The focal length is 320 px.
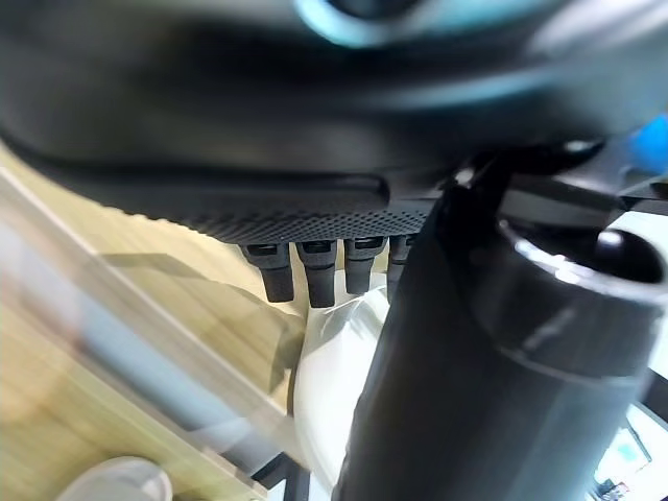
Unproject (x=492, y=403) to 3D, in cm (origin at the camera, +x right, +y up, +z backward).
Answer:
(2.8, -2.7, -6.1)

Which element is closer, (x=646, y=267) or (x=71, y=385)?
(x=646, y=267)

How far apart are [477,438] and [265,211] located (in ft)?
0.212

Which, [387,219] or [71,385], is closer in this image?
[387,219]

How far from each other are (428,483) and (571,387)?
0.036 meters

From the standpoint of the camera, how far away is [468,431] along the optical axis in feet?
0.210

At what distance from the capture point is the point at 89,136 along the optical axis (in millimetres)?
49

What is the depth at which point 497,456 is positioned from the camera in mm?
64

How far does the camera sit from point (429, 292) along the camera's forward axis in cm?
6.5

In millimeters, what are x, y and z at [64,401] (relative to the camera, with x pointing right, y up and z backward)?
(-277, -135, -305)

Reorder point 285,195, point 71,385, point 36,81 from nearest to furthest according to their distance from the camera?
1. point 36,81
2. point 285,195
3. point 71,385

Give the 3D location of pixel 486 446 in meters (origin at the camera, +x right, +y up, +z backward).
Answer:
(0.028, -0.037, -0.064)

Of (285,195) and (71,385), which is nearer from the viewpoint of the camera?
(285,195)

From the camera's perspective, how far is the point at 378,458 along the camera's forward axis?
76 mm

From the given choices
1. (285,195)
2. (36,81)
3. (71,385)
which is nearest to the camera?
(36,81)

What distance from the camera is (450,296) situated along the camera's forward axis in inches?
2.43

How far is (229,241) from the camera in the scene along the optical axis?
0.321ft

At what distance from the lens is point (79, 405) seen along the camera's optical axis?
1.014 ft

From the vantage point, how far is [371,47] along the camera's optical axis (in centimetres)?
4.2

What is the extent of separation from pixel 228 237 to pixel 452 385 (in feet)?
0.232

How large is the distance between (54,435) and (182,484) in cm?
12.9

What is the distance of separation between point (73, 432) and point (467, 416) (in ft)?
1.262

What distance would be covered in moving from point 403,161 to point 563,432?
6.0 cm
